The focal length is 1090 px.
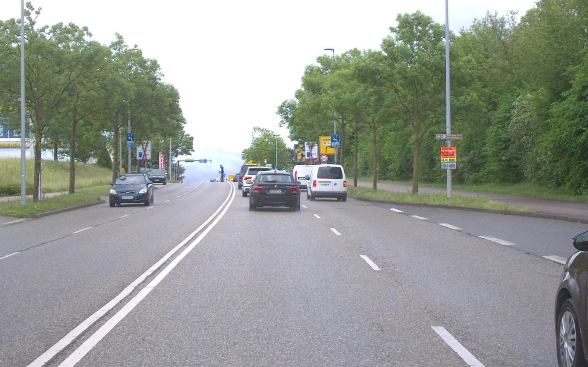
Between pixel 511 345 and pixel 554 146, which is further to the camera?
pixel 554 146

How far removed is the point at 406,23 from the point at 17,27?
1659 centimetres

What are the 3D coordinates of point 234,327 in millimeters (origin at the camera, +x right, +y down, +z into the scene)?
(-570, 1373, 10503)

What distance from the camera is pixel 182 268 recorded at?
53.4ft

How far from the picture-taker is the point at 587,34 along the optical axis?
43.7 meters

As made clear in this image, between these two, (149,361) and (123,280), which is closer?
(149,361)

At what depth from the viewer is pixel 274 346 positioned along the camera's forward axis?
364 inches

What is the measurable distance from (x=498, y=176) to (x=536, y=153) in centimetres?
1225

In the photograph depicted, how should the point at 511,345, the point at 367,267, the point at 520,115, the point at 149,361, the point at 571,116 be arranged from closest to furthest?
the point at 149,361 < the point at 511,345 < the point at 367,267 < the point at 571,116 < the point at 520,115

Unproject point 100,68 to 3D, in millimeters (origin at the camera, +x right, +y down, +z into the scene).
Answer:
(-8086, -4776, 45651)

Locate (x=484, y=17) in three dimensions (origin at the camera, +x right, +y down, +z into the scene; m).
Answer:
(10.87, -9.39, 62.39)

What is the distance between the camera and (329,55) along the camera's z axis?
77130 mm

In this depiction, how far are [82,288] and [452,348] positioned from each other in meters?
6.19

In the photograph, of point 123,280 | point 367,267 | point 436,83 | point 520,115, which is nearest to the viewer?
point 123,280

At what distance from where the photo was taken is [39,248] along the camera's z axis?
850 inches

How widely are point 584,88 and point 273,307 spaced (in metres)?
32.8

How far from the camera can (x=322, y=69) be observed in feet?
256

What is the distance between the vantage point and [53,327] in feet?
34.6

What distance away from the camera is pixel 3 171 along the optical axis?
2888 inches

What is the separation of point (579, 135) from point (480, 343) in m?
33.6

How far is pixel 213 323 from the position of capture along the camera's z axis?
35.2 feet

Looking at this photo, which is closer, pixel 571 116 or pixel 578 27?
pixel 571 116

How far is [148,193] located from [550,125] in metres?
18.1
